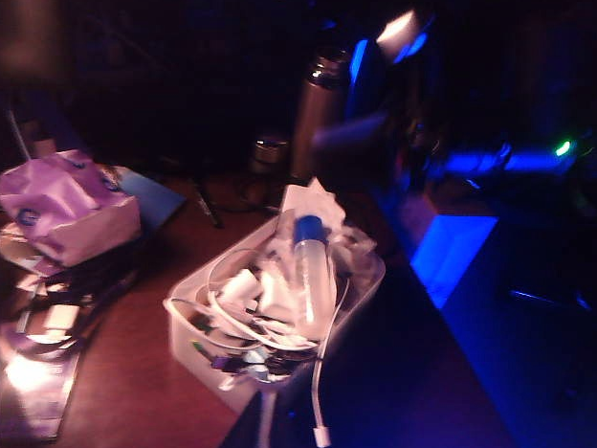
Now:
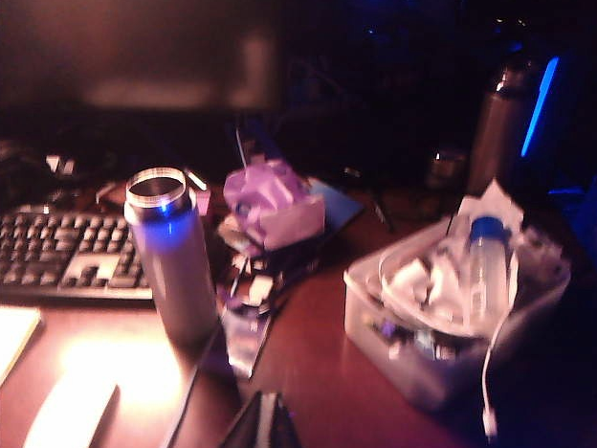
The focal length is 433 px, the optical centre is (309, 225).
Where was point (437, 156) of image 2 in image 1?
[260, 142]
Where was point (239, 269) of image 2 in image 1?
[30, 293]
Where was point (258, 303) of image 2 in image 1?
[60, 339]
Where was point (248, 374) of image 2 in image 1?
[53, 434]
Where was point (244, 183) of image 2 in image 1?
[26, 182]
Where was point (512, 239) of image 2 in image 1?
[332, 238]
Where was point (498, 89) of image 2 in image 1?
[316, 76]
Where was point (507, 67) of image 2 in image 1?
[323, 55]
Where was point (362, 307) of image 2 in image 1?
[188, 333]
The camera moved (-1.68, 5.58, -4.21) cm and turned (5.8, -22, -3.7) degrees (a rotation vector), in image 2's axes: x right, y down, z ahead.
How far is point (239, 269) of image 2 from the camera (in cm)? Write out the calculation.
Match in image 1: (30, 293)
Lens distortion: small
With the camera's turn undone = (30, 293) rotated by (-5.8, 22, 3.7) degrees = (219, 315)
Parallax in y = 315 − 269 = 46 px
Pixels from centre = 315 − 225 = 90 px
Depth = (focal length × move down − pixels from centre × move ahead) / parallax = (433 × 5.58 − 90 × (-4.21)) / 46 = (2416.14 − (-378.9)) / 46 = 2795.04 / 46 = 60.8 cm
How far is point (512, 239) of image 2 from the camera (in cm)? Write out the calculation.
Match in image 1: (332, 238)
Lens distortion: small
With the camera's turn undone = (332, 238) rotated by (-5.8, 22, 3.7) degrees = (510, 294)
Parallax in y = 294 − 239 = 55 px
Pixels from centre = 294 − 225 = 69 px
Depth = (focal length × move down − pixels from centre × move ahead) / parallax = (433 × 5.58 − 69 × (-4.21)) / 55 = (2416.14 − (-290.49)) / 55 = 2706.63 / 55 = 49.2 cm
